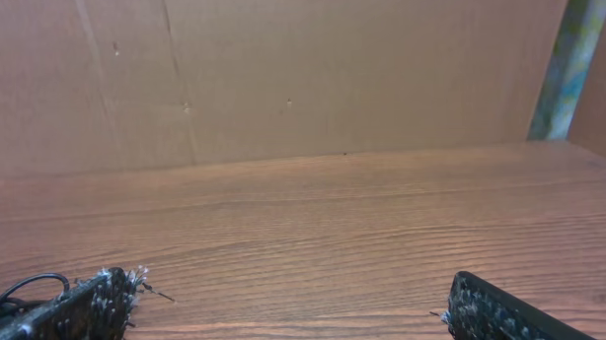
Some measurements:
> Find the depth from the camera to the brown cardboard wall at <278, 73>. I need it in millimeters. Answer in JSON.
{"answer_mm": 574}
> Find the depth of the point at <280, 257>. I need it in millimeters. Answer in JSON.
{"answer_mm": 376}
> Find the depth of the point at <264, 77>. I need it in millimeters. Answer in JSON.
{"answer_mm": 575}
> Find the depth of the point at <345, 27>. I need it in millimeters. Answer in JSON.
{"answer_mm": 546}
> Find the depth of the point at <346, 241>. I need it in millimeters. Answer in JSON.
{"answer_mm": 396}
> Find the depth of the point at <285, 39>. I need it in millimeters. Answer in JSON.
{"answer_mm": 551}
